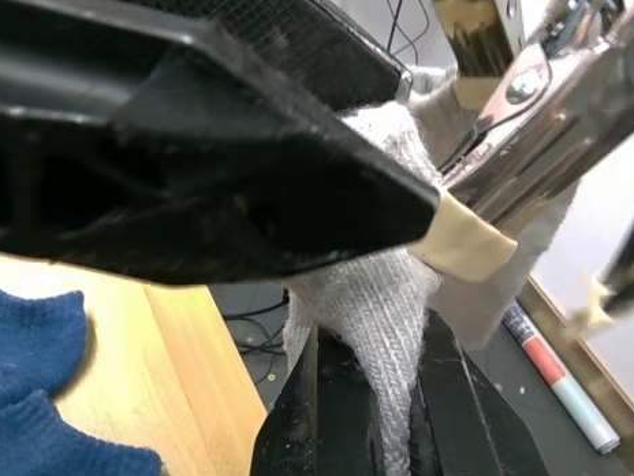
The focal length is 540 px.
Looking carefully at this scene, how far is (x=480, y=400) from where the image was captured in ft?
0.210

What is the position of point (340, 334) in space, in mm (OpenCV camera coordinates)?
(3, 13, 71)

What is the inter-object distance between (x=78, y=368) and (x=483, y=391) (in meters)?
0.251

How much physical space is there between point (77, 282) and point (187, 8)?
244mm

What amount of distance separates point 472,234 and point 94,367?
0.245 metres

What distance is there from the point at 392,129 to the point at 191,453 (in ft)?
0.719

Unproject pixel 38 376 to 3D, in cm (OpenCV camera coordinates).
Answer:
(-13.5, 6.7, 25.5)

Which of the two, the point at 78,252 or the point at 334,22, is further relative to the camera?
the point at 334,22

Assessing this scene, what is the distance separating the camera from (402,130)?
7.6 centimetres

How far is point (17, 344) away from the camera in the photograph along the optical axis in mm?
267

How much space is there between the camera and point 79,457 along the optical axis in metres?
0.228

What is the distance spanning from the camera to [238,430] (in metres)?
0.257

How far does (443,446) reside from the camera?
0.058 meters

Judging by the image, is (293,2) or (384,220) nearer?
(384,220)

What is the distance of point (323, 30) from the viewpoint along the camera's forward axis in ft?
0.301

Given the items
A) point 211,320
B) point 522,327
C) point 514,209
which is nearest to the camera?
point 514,209

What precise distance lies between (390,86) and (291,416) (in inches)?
2.22

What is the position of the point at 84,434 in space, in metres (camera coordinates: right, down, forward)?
(-0.104, 0.087, 0.233)

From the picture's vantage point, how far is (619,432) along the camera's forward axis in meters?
1.037

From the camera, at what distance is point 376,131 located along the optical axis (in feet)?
0.246

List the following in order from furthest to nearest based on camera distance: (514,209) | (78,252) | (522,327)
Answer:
(522,327)
(514,209)
(78,252)

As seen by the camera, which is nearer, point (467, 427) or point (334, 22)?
point (467, 427)

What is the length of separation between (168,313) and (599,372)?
1.035m
